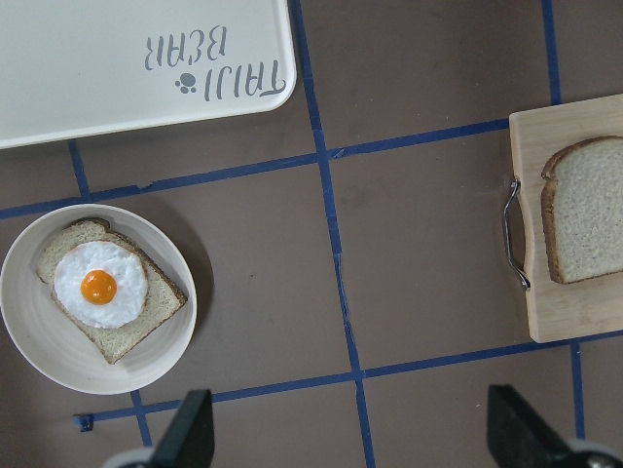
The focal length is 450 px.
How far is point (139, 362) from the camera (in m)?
0.482
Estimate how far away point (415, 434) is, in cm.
50.5
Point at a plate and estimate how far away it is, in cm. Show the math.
Position in the image: (44, 335)
Endpoints: (98, 205), (98, 393)
Span in the image = 393 - 205 = 188 px
True span ≈ 19.9 cm
Depth = focal length × true span / span in the image = 450 × 19.9 / 188 = 47.6 cm
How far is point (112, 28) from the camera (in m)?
0.433
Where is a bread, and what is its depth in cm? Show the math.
Position in the image: (165, 299)
Endpoints: (60, 233), (150, 332)
Span in the image = √((150 - 60)² + (332 - 233)²) = 134 px
True span ≈ 13.4 cm
Depth = focal length × true span / span in the image = 450 × 13.4 / 134 = 45.0 cm
